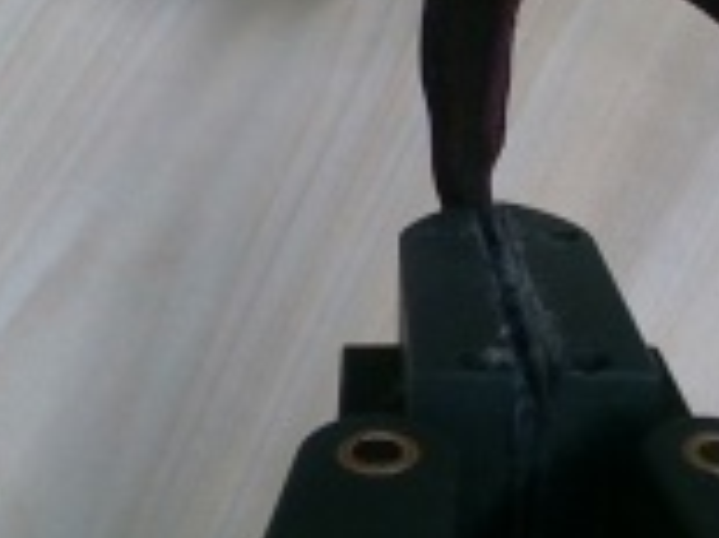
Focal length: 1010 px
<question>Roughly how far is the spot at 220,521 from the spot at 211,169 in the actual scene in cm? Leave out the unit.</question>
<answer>7.1</answer>
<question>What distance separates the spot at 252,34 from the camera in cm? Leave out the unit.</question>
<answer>21.6</answer>
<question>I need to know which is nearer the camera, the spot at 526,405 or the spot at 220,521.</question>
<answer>spot at 526,405</answer>
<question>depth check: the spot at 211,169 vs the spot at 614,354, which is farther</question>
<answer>spot at 211,169</answer>
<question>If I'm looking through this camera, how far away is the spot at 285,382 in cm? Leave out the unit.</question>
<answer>20.5</answer>
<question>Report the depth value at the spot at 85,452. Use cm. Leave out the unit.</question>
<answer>20.4</answer>
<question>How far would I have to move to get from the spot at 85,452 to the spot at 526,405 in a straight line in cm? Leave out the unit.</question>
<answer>14.2</answer>
